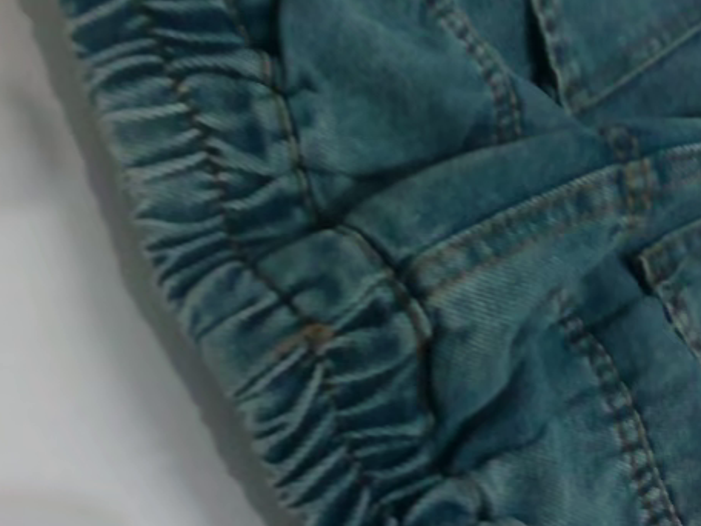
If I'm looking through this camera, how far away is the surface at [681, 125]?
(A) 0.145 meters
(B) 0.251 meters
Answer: (B) 0.251 meters
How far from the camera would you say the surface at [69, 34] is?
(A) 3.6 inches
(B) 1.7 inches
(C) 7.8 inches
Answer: (C) 7.8 inches
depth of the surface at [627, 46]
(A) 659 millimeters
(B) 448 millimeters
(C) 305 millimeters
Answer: (C) 305 millimeters
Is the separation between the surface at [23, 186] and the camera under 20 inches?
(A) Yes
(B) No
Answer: (A) Yes
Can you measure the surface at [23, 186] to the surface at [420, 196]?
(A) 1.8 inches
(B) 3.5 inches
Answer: (B) 3.5 inches
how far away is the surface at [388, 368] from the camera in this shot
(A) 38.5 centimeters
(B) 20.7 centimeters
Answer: (B) 20.7 centimeters
